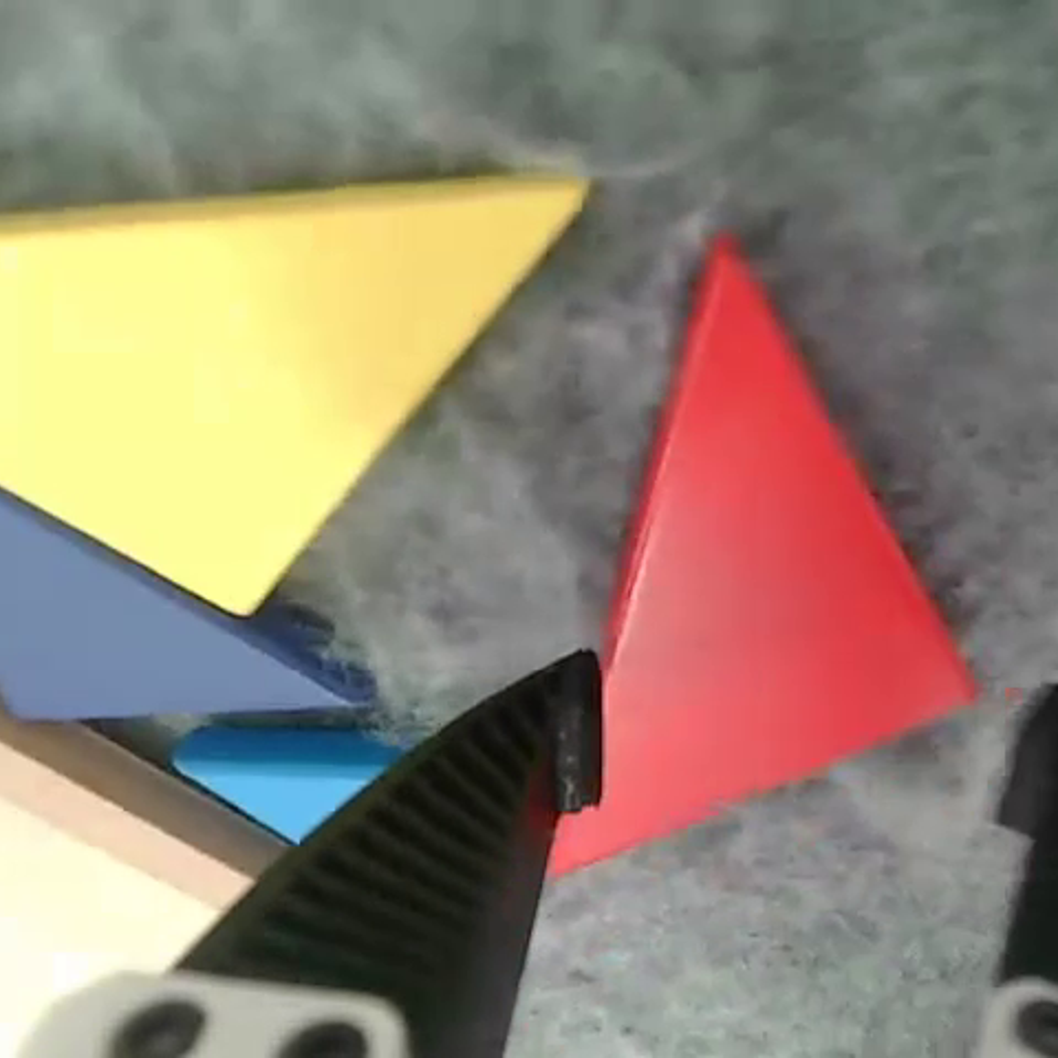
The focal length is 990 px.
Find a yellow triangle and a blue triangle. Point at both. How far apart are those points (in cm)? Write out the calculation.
Yellow triangle: at (179, 375), depth ≈ 11.9 cm
Blue triangle: at (76, 633), depth ≈ 13.8 cm
Difference across the image ≈ 4.0 cm
Depth difference = 13.8 - 11.9 = 1.9 cm
Total distance = √(difference across the image² + depth difference²) = √(4.0² + 1.9²) = 4.4 cm
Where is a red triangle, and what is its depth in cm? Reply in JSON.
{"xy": [776, 638], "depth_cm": 14.0}
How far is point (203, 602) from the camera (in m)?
0.14
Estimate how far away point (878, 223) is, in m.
0.12
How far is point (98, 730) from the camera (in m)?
0.15
